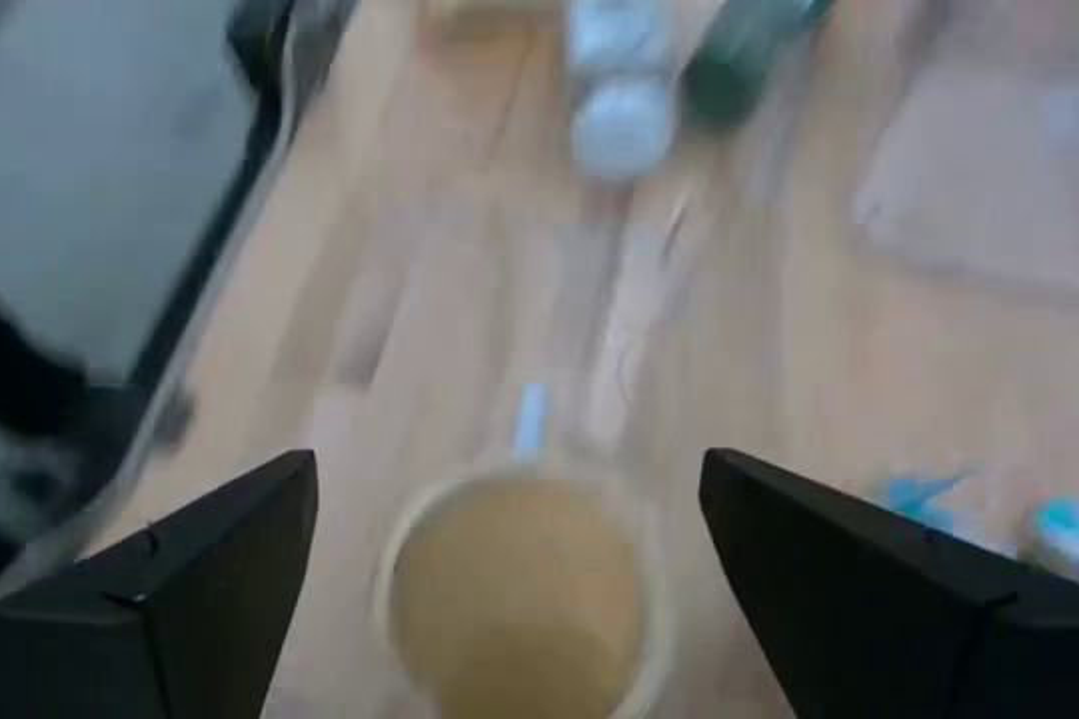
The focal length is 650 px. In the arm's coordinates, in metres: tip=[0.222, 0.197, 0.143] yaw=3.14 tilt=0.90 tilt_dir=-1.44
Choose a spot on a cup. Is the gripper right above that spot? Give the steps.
Cup: at (516, 588)
Going straight down, the gripper lands at: (517, 518)
Gap right in the image ≈ -0.001 m
Gap up in the image ≈ -0.013 m
Image right, in the arm's axes = (cos(yaw), sin(yaw)) = (cos(3.14), sin(3.14)) = (-1.000, 0.002)
Image up, in the arm's axes = (-sin(yaw), cos(yaw)) = (-0.002, -1.000)
Move = gap right × image right + gap up × image up = -0.001 × (-1.000, 0.002) + (-0.013) × (-0.002, -1.000) = (0.001, 0.013) m
Target = tip + move = (0.222, 0.197) + (0.001, 0.013) = (0.223, 0.210) m
Length of the move = √(0.001² + 0.013²) = 0.013 m
Lined up (within 0.02 m)? 0.013 < 0.02, so yes
